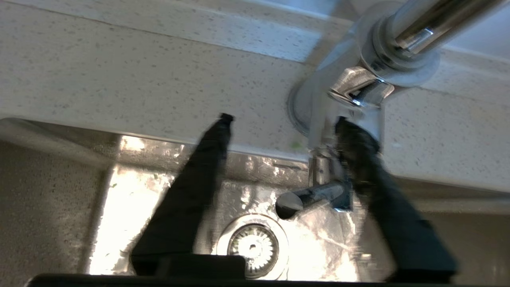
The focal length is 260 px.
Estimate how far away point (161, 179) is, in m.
0.382
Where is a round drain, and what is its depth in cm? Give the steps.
Position in the image: (254, 242)
Endpoints: (238, 229), (271, 268)
Size in pixels = sqrt((271 - 238)^2 + (268 - 229)^2) = 51 px
Actual size: about 7.7 cm
Distance from the camera = focal length * actual size / size in pixels = 260 * 7.7 / 51 = 39.3 cm
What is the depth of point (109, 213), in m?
0.365
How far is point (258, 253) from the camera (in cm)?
39.0
